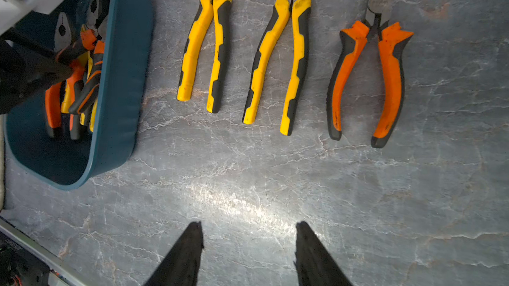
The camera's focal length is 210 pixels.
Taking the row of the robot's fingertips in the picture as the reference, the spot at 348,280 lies below it.
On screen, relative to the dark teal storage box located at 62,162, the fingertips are lower.
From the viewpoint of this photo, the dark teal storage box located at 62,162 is 10.8 inches away.
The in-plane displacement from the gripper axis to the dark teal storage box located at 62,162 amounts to 9.7 inches to the left and 3.3 inches down.
